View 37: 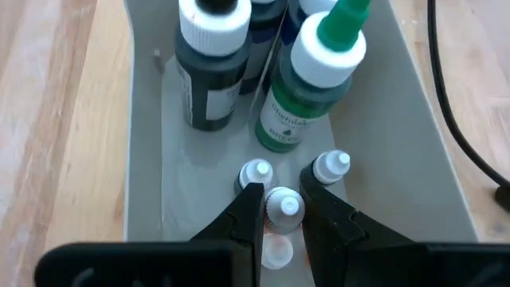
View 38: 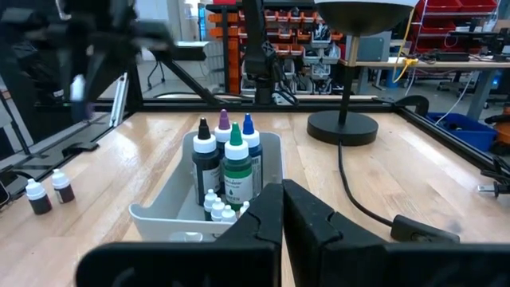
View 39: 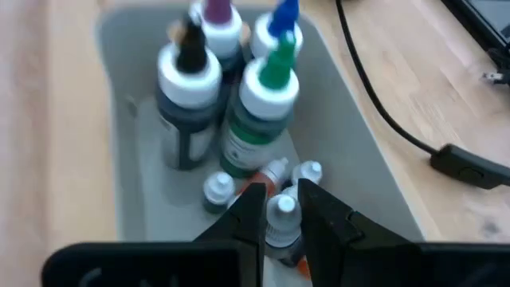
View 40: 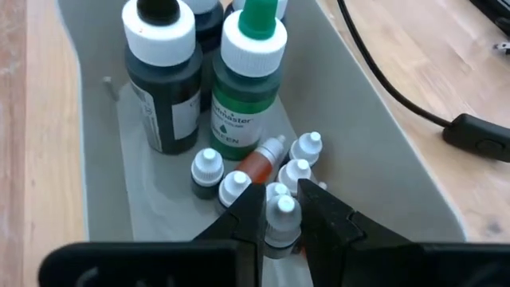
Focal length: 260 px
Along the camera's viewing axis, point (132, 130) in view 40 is 17.8 centimetres out.
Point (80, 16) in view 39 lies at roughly 24.0 centimetres from the camera.
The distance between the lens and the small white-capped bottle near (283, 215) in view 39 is 9.3 centimetres.
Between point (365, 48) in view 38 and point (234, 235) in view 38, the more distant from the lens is point (365, 48) in view 38.
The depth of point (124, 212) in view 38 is 34.0 centimetres.
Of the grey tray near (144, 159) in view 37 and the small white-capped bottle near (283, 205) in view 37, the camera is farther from the grey tray.
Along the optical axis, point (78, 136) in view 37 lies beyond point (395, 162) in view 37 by 2.7 centimetres.
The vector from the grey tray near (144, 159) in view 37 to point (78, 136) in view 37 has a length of 6.9 centimetres.
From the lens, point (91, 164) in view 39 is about 18.3 centimetres away.
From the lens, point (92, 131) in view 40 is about 13.1 centimetres away.
